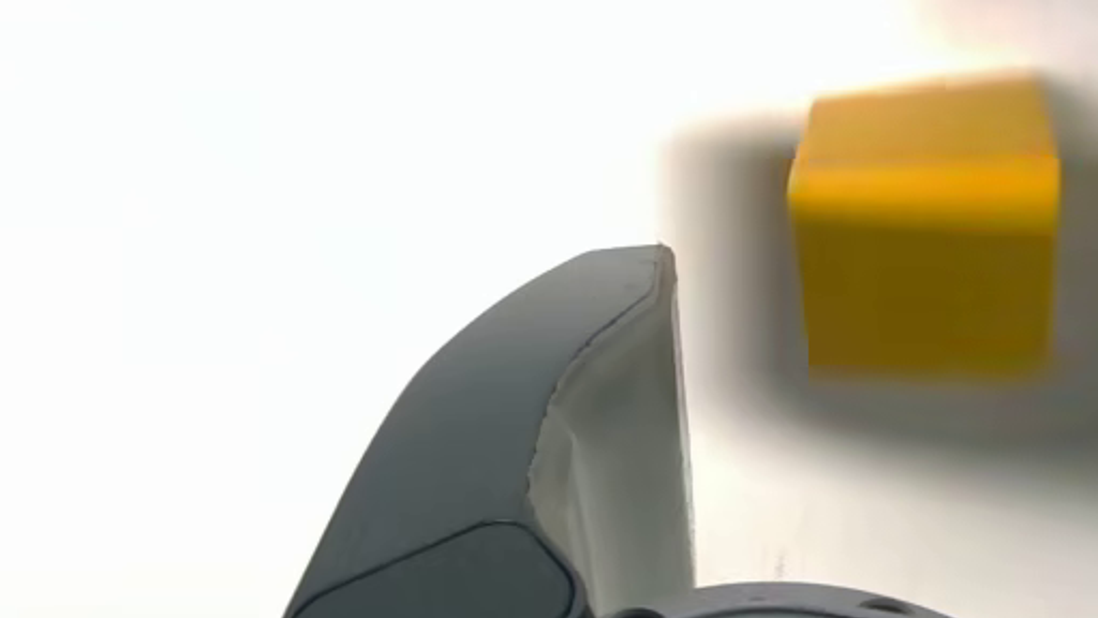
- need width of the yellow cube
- approx. 39mm
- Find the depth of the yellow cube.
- approx. 128mm
